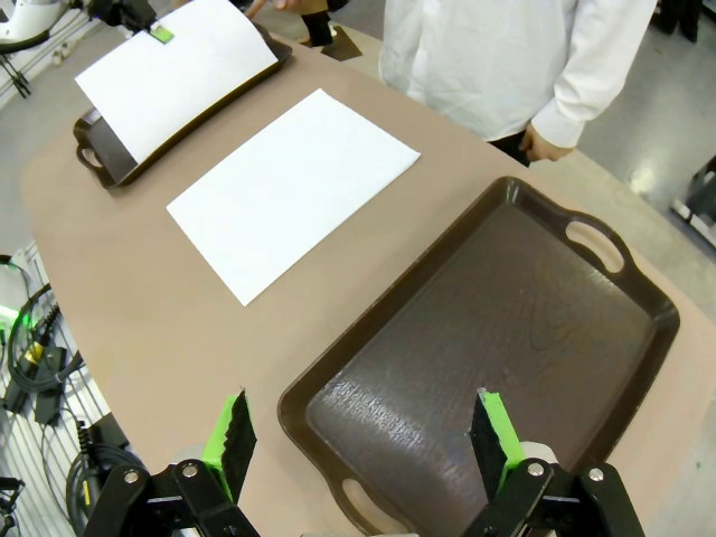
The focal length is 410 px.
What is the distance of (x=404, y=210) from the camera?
1.585 ft

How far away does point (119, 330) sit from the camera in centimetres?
45.7

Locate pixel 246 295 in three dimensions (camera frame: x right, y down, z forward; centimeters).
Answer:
(-13.3, 1.6, 45.8)

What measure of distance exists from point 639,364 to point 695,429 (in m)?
0.125

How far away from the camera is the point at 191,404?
1.350 ft

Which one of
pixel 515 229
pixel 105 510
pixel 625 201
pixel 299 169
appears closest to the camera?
pixel 105 510

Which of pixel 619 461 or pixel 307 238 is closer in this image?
pixel 619 461

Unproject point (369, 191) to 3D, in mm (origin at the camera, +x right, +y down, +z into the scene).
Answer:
(11, -113, 499)

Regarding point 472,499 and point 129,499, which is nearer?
point 129,499

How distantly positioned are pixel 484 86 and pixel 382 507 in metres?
0.592

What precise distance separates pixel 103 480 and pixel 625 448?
28.42 inches

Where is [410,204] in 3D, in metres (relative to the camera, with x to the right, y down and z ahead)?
(0.061, -0.095, 0.487)

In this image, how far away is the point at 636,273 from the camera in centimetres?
39.6

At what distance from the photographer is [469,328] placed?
41.2 cm

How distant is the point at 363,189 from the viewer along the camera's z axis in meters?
0.501

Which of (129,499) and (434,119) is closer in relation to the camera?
(129,499)

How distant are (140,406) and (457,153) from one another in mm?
514

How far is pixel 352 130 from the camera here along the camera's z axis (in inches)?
21.45

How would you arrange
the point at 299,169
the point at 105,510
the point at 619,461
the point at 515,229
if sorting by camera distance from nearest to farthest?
the point at 105,510, the point at 619,461, the point at 515,229, the point at 299,169

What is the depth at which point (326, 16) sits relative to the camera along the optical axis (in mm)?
1793

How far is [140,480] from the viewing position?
0.082m

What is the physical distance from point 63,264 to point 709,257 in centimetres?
222.5

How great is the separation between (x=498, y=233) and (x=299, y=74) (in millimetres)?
425
